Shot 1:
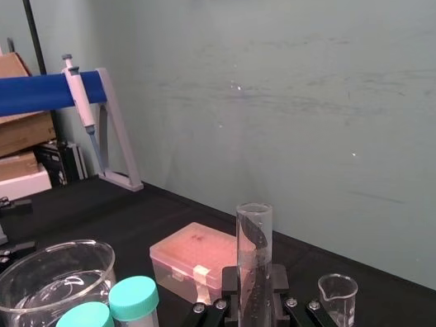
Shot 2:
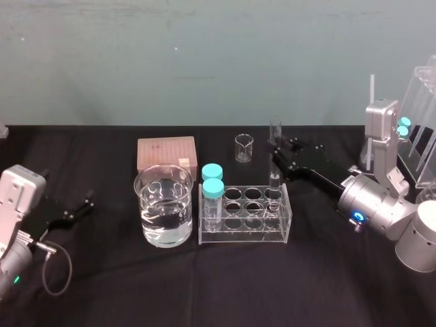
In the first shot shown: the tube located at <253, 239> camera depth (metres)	0.154
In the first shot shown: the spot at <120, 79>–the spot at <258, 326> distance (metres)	1.281
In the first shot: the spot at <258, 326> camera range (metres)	0.155
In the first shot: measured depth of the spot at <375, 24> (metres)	0.587
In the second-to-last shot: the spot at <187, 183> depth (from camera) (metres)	1.182
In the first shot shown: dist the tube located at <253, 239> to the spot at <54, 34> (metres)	1.807
